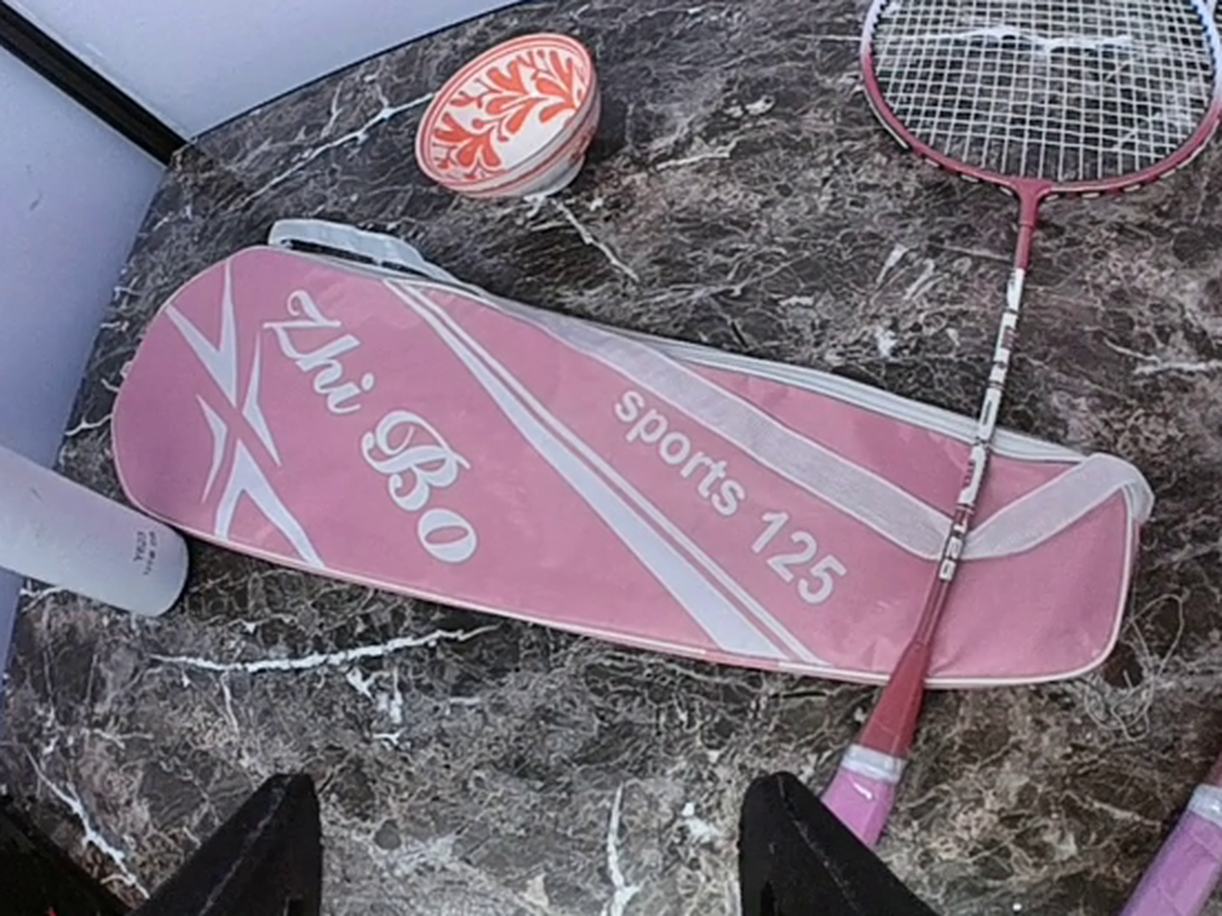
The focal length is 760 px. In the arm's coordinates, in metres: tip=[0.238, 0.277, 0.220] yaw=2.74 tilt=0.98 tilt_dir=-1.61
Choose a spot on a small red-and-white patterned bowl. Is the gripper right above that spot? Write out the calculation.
Small red-and-white patterned bowl: at (511, 127)
Going straight down, the gripper lands at: (790, 772)
Gap right in the picture ≈ -0.110 m
Gap up in the picture ≈ 0.369 m
Picture right, in the arm's axes = (cos(yaw), sin(yaw)) = (cos(2.74), sin(2.74)) = (-0.920, 0.391)
Picture up, in the arm's axes = (-sin(yaw), cos(yaw)) = (-0.391, -0.920)
Move = gap right * picture right + gap up * picture up = -0.110 * (-0.920, 0.391) + 0.369 * (-0.391, -0.920) = (-0.043, -0.382) m
New position = tip + move = (0.238, 0.277) + (-0.043, -0.382) = (0.195, -0.105) m
Length of the move = sqrt((-0.043)^2 + (-0.382)^2) = 0.384 m
Lined up (within 0.02 m)? 0.384 >= 0.02, so no
